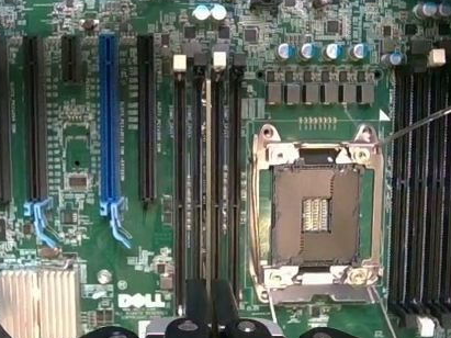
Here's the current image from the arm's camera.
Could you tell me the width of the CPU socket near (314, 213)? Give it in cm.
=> 7.8 cm
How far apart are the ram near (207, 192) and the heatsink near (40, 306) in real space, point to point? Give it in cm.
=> 11.5 cm
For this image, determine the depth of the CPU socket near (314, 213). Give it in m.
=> 0.247 m
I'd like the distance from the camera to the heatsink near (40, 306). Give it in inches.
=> 9.6 in
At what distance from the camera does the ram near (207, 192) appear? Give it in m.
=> 0.240 m
